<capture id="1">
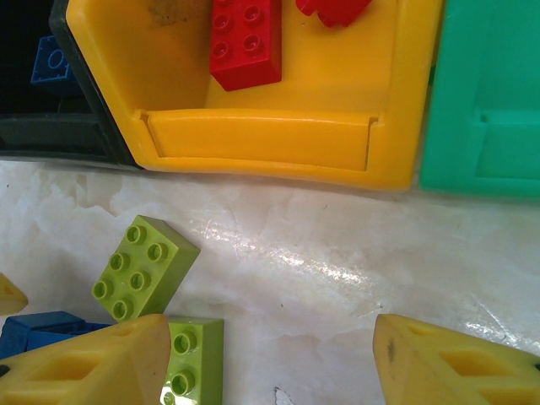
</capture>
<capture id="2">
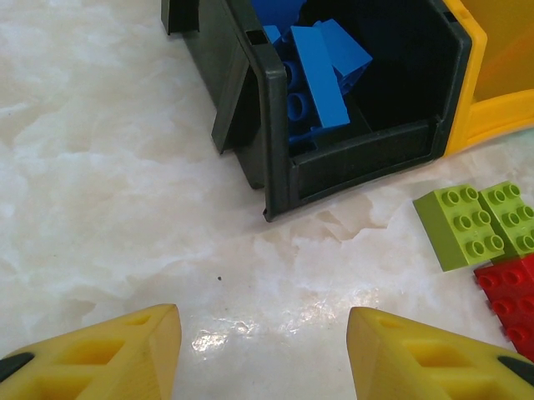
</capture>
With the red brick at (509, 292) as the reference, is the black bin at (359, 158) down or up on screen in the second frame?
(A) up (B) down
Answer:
A
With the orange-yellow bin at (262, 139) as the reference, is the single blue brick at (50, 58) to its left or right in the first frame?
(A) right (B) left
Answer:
B
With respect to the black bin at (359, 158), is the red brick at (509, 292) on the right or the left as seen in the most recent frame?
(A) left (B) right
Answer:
B
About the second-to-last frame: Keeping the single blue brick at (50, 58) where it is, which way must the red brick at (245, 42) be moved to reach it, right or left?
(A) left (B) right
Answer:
A
